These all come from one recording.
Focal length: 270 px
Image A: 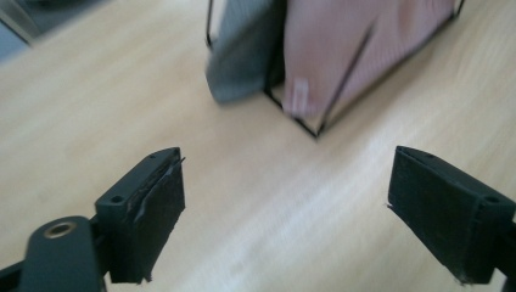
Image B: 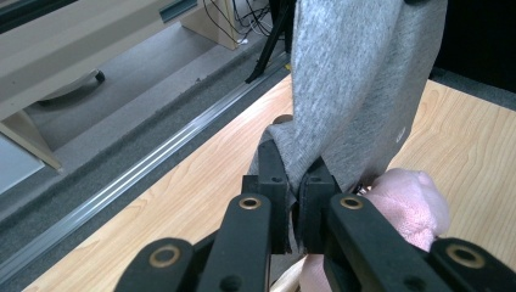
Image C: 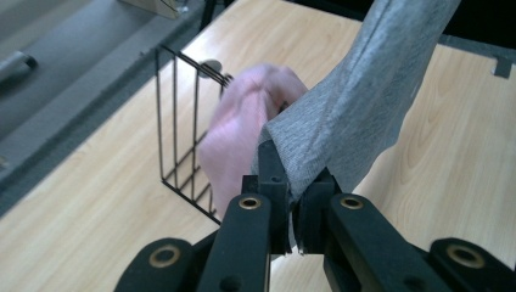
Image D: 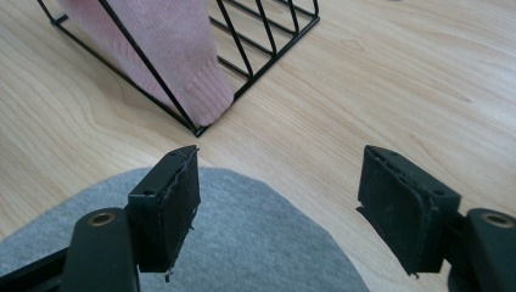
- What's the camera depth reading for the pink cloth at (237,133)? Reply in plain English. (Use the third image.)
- Looks like 8.4 inches.
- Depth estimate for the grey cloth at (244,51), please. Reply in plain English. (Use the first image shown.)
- About 7.7 inches from the camera.
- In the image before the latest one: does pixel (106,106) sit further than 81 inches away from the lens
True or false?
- false
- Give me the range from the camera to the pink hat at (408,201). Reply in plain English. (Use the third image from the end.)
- That's 6.2 inches.
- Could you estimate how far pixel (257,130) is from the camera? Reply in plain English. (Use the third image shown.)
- Maybe 8.0 inches.
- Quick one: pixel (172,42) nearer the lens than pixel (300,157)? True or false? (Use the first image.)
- false
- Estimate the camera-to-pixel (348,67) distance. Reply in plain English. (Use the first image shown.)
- I'd say 7.0 inches.
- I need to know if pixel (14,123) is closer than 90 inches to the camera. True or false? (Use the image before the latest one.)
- true
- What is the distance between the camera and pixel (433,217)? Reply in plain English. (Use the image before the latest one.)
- 12.9 inches.
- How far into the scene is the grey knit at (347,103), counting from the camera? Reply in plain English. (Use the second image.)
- It's about 3.5 inches away.
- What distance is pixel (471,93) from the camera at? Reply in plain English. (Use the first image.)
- Approximately 8.4 inches.
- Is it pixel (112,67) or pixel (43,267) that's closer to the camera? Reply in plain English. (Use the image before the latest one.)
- Pixel (43,267), by the look of it.
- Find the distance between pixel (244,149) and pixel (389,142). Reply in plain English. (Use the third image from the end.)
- Approximately 10.8 inches.
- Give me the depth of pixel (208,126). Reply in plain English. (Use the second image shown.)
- Its depth is about 51.5 inches.
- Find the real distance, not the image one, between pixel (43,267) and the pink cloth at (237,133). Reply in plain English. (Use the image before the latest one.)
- Somewhere around 13.6 inches.
